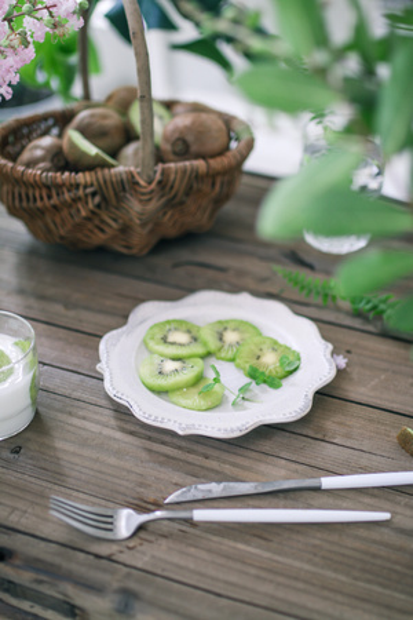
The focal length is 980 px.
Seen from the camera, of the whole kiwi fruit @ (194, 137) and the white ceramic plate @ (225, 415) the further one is the whole kiwi fruit.
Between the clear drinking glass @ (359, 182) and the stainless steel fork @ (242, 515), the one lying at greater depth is the clear drinking glass.
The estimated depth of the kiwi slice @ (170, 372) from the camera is 74.0 centimetres.
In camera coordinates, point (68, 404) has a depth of 73.9 centimetres.
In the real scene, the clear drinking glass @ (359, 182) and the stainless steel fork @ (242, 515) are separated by 38.6 centimetres, point to point.
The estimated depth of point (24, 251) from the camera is 93.6 centimetres.
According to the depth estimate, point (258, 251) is 94.5 centimetres from the camera.
